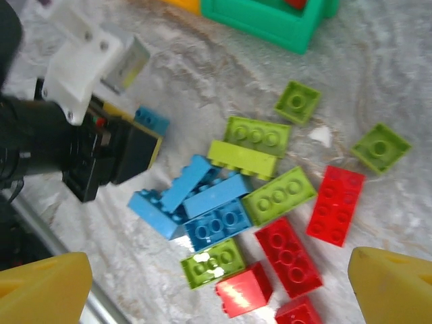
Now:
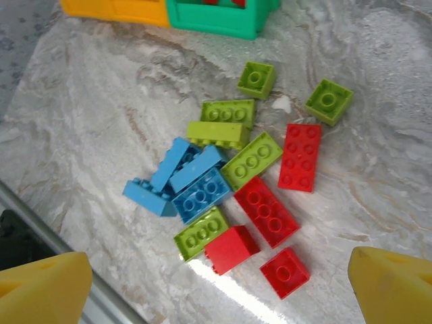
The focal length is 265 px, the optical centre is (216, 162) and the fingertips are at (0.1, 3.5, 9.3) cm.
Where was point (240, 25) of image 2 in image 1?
[291, 35]
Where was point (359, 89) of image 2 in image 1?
[414, 137]
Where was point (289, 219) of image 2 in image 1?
[313, 272]
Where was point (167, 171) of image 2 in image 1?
[181, 191]
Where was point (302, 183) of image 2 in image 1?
[333, 235]
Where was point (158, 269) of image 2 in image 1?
[159, 287]
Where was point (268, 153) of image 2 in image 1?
[299, 191]
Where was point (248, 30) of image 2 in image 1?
[300, 43]
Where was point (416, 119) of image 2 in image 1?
out of view
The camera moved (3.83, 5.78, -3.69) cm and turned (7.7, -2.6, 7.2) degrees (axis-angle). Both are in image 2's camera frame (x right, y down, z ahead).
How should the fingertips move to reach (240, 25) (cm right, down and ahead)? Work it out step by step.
Match in image 1: (291, 35)
Lens distortion: small
Without the rotation = (291, 35) rotated by (-7.7, 2.6, -7.2) degrees = (286, 66)
Disparity in x = 286 - 240 = 46 px
Pixels from centre = 286 - 216 = 70 px
Depth = (focal length × move right - pixels from centre × move ahead) / disparity = (265 × 3.83 - 70 × (-3.69)) / 46 = (1014.95 - (-258.3)) / 46 = 1273.25 / 46 = 27.7 cm
Right of the camera = (x - centre x) × depth / focal length = (240 - 216) × 27.7 / 265 = 2.5 cm
Down from the camera = (y - centre y) × depth / focal length = (25 - 162) × 27.7 / 265 = -14.3 cm
Offset = (right, down, depth) - fingertips = (2.5, -14.3, 27.7) - (0.1, 3.5, 9.3) = (2.4, -17.8, 18.4) cm
Would the fingertips close on that exact spot? no
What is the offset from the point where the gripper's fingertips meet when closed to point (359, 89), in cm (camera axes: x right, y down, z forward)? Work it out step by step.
Match in image 1: (414, 137)
Lens distortion: small
Without the rotation = (414, 137) rotated by (-7.7, 2.6, -7.2) degrees = (429, 146)
Disparity in x = 429 - 359 = 70 px
Pixels from centre = 429 - 216 = 213 px
Depth = (focal length × move right - pixels from centre × move ahead) / disparity = (265 × 3.83 - 213 × (-3.69)) / 70 = (1014.95 - (-785.97)) / 70 = 1800.92 / 70 = 25.7 cm
Right of the camera ≈ 14.0 cm
Down from the camera ≈ -7.2 cm
Offset = (right, down, depth) - fingertips = (14.0, -7.2, 25.7) - (0.1, 3.5, 9.3) = (13.9, -10.7, 16.4) cm
Would the fingertips close on that exact spot? no
